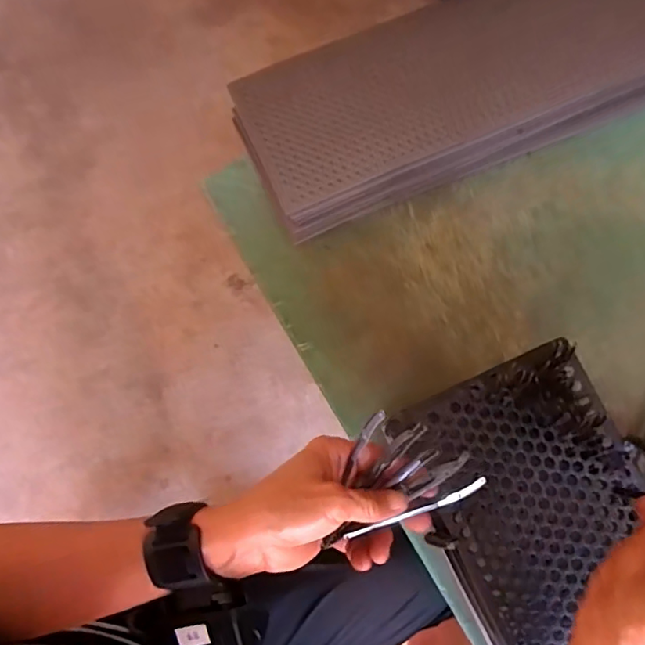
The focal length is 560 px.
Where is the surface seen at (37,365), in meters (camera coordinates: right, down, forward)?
(-0.537, 0.095, 1.123)

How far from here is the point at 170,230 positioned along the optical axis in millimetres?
1202

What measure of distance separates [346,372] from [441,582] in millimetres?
198

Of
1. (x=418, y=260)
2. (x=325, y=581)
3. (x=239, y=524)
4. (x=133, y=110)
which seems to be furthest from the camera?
(x=133, y=110)

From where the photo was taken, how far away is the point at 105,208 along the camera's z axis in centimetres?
121.3

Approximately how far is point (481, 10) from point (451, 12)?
0.03 m

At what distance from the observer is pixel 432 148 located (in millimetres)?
524

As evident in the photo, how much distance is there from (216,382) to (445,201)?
0.67 metres

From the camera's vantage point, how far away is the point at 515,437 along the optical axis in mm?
384

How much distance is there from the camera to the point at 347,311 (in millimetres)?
513

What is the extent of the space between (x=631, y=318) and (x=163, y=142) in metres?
1.01

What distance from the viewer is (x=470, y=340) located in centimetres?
49.9

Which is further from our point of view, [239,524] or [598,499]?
[598,499]

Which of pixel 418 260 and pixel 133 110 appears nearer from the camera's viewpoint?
pixel 418 260

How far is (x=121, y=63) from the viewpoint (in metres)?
1.34

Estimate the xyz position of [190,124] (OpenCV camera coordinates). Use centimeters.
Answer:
(-25.4, -37.5, 125.3)

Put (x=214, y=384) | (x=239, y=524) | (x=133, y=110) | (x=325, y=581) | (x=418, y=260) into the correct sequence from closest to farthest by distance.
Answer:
1. (x=239, y=524)
2. (x=325, y=581)
3. (x=418, y=260)
4. (x=214, y=384)
5. (x=133, y=110)

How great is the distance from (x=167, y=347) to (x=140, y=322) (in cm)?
7.5

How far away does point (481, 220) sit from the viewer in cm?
54.4

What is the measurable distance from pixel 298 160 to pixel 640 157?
318mm

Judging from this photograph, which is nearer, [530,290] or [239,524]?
[239,524]

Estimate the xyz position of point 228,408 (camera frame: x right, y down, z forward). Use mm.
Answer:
(-172, 170, 1061)

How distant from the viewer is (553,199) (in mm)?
546
